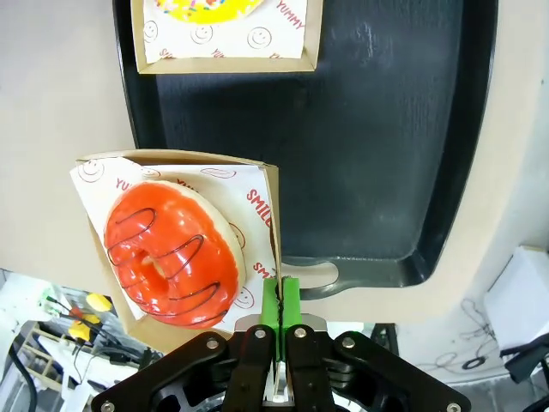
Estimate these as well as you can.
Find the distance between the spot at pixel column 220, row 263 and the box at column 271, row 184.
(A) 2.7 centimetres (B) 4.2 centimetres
(B) 4.2 centimetres
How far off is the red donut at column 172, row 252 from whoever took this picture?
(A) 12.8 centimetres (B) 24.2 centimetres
(A) 12.8 centimetres
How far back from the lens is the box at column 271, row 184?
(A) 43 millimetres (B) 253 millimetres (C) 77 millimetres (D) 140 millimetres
(D) 140 millimetres
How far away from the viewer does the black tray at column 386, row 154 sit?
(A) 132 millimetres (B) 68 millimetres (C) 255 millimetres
(C) 255 millimetres
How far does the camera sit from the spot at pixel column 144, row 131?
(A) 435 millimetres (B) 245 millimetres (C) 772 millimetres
(B) 245 millimetres
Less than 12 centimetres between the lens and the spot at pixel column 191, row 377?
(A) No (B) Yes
(B) Yes
